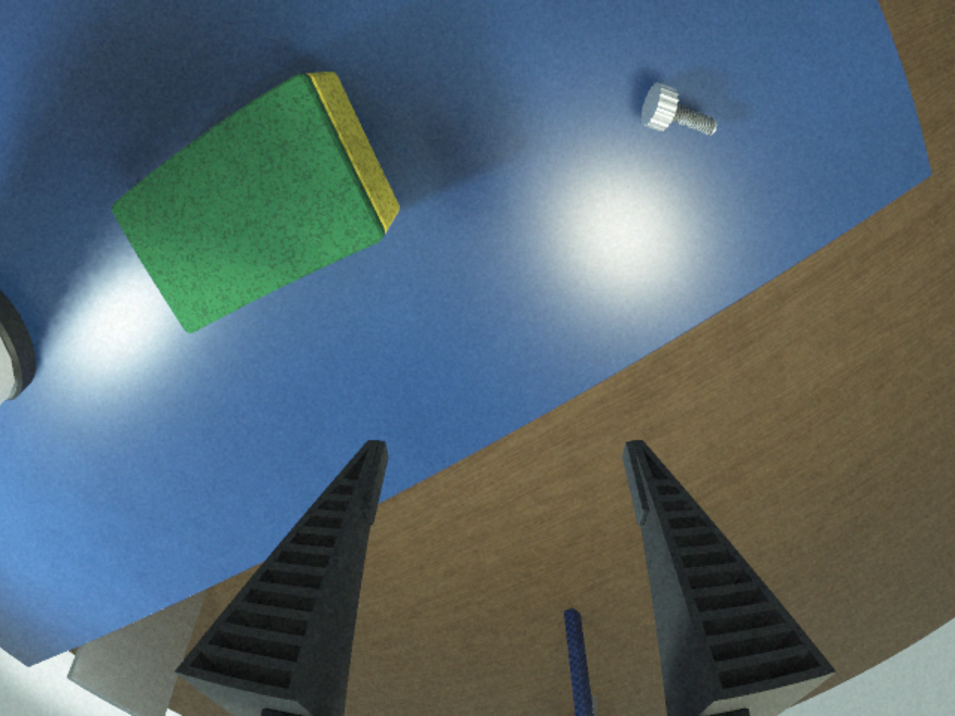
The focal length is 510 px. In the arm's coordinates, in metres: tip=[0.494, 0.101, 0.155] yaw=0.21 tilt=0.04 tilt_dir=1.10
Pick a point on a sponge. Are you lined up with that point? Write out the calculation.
Sponge: at (258, 202)
Where the gripper would land: (499, 284)
Offset right in the image ~ -0.088 m
Offset up in the image ~ 0.056 m
Image right, in the arm's axes = (cos(yaw), sin(yaw)) = (cos(0.21), sin(0.21)) = (0.978, 0.208)
Image up, in the arm's axes = (-sin(yaw), cos(yaw)) = (-0.208, 0.978)
Move = offset right * image right + offset up * image up = -0.088 * (0.978, 0.208) + 0.056 * (-0.208, 0.978) = (-0.098, 0.036) m
New position = tip + move = (0.494, 0.101) + (-0.098, 0.036) = (0.396, 0.137) m
Distance to move = sqrt((-0.098)**2 + 0.036**2) = 0.104 m
Lined up (within 0.02 m)? 0.104 >= 0.02, so no
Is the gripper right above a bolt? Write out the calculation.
Bolt: at (667, 111)
Where the gripper would land: (499, 284)
Offset right in the image ~ 0.064 m
Offset up in the image ~ 0.083 m
Image right, in the arm's axes = (cos(yaw), sin(yaw)) = (cos(0.21), sin(0.21)) = (0.978, 0.208)
Image up, in the arm's axes = (-sin(yaw), cos(yaw)) = (-0.208, 0.978)
Move = offset right * image right + offset up * image up = 0.064 * (0.978, 0.208) + 0.083 * (-0.208, 0.978) = (0.045, 0.094) m
New position = tip + move = (0.494, 0.101) + (0.045, 0.094) = (0.539, 0.195) m
Distance to move = sqrt(0.045**2 + 0.094**2) = 0.104 m
Lined up (within 0.02 m)? 0.104 >= 0.02, so no
